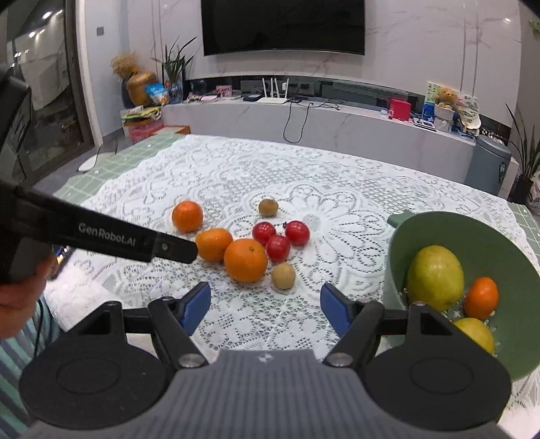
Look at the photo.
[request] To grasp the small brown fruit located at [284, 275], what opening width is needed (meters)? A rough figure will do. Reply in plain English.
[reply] 0.03 meters or so.
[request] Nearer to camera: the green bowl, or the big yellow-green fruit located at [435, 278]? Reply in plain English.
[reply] The big yellow-green fruit, I think.
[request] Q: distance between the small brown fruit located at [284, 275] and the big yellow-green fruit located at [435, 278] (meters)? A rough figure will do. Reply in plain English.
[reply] Roughly 0.15 meters in a straight line.
